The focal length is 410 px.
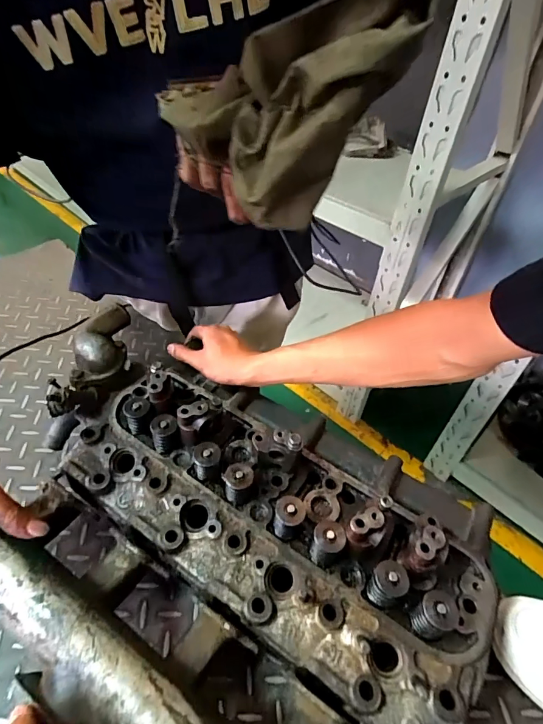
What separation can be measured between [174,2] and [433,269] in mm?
1251

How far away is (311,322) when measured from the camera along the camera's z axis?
5.681 feet

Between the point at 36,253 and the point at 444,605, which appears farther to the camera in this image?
the point at 36,253

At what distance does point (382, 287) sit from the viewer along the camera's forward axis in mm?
1161

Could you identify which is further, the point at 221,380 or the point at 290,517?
the point at 221,380

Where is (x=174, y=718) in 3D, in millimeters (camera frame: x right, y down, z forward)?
(-69, 253, 308)

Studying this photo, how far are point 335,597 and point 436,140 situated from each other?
0.92m

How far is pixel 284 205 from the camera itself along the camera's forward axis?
0.827ft

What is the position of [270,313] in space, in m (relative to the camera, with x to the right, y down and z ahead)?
(-0.002, -0.090, 0.746)

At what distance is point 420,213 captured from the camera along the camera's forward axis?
0.99 m

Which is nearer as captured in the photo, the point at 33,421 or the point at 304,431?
the point at 304,431

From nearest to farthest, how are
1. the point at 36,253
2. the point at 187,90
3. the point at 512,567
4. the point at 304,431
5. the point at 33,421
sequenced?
the point at 187,90, the point at 304,431, the point at 33,421, the point at 36,253, the point at 512,567

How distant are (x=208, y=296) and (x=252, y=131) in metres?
0.46

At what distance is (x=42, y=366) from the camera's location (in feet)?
2.21

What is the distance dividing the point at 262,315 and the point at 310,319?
1.00m

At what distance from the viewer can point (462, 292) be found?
1638 millimetres

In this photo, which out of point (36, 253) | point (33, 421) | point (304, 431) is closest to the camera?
point (304, 431)

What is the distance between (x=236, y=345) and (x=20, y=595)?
0.35m

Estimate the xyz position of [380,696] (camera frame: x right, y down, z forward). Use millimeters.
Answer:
(91, 281, 367)

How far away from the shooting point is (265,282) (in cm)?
69.9

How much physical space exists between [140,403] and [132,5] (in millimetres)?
410

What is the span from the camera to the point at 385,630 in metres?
0.39

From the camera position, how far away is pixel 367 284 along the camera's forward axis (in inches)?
83.99
